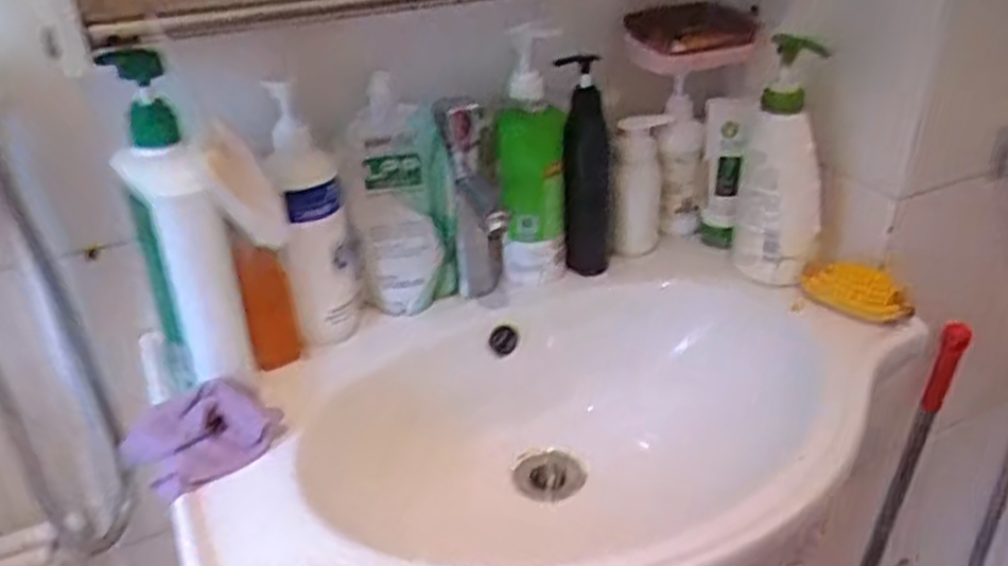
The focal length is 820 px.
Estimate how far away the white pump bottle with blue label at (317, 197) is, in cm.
70.9
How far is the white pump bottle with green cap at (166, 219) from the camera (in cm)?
61.9
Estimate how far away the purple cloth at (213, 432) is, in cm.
62.2
